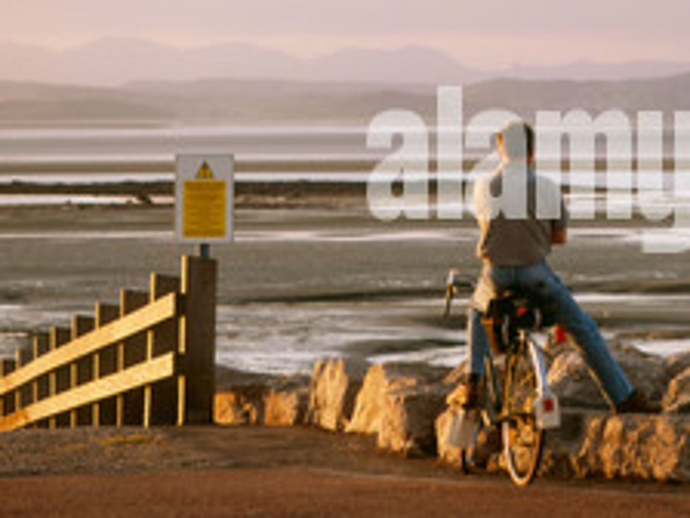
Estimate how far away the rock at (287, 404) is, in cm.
1675.0
